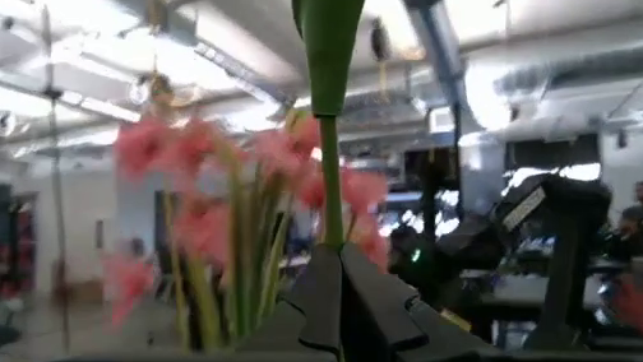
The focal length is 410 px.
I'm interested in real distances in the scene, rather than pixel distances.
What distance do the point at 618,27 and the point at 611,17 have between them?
0.505 feet

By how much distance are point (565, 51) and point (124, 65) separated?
3383 millimetres

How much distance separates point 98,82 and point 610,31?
12.733 feet

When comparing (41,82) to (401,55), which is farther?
(41,82)

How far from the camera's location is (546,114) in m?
3.969

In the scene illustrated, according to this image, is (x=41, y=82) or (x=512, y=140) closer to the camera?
(x=41, y=82)

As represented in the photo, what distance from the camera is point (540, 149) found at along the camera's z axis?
13.102 ft

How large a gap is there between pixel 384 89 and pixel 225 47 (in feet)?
4.072

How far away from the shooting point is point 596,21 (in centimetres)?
290.0

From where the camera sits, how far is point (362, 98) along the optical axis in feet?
10.424

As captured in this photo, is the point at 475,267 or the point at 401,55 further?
the point at 401,55

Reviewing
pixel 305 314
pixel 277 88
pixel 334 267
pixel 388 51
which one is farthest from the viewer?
pixel 277 88

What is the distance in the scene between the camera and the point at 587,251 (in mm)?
640

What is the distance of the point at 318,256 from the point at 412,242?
1.424 ft

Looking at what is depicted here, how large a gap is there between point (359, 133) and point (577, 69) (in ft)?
5.784

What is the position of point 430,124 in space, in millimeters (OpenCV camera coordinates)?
(894, -465, 3488)

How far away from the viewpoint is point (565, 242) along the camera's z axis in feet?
2.140

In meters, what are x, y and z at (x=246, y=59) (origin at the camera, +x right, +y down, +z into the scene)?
(-0.599, -0.967, 3.306)

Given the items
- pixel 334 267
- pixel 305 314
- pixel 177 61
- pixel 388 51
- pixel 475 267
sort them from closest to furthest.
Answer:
pixel 305 314 → pixel 334 267 → pixel 475 267 → pixel 388 51 → pixel 177 61

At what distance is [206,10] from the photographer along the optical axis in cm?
275.8

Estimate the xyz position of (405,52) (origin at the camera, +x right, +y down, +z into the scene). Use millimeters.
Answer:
(555, -858, 2846)

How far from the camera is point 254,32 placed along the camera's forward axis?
3.014 meters

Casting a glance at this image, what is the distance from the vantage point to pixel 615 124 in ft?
12.896
